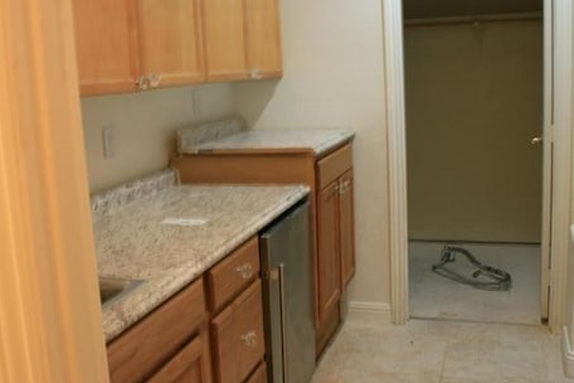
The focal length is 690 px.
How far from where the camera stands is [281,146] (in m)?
2.95

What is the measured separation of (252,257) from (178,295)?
53 centimetres

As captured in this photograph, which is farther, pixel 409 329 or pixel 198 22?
pixel 409 329

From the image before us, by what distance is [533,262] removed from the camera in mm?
4589

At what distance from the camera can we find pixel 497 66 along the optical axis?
190 inches

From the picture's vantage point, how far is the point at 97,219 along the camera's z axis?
7.66 feet

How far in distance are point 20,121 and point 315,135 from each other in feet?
8.89

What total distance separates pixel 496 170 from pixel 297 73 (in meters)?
2.02

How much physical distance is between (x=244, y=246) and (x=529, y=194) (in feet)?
10.9

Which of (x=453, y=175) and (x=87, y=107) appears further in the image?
(x=453, y=175)

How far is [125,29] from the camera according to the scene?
6.73ft

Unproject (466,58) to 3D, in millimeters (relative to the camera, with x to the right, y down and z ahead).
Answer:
(1254, -930, 4883)

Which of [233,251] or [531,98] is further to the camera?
[531,98]

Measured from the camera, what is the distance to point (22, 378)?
781 millimetres

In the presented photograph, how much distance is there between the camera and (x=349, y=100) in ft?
11.7

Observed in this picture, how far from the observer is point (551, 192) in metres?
3.43

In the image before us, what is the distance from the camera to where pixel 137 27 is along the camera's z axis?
83.1 inches

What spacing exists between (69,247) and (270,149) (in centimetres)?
216

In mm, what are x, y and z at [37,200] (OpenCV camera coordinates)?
(-269, 10, 739)

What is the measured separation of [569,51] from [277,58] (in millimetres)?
1387

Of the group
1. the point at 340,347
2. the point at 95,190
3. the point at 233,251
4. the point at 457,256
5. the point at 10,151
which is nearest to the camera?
the point at 10,151

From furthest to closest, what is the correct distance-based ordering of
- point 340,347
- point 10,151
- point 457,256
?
point 457,256, point 340,347, point 10,151

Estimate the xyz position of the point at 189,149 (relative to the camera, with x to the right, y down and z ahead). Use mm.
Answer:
(-426, -184, 3015)
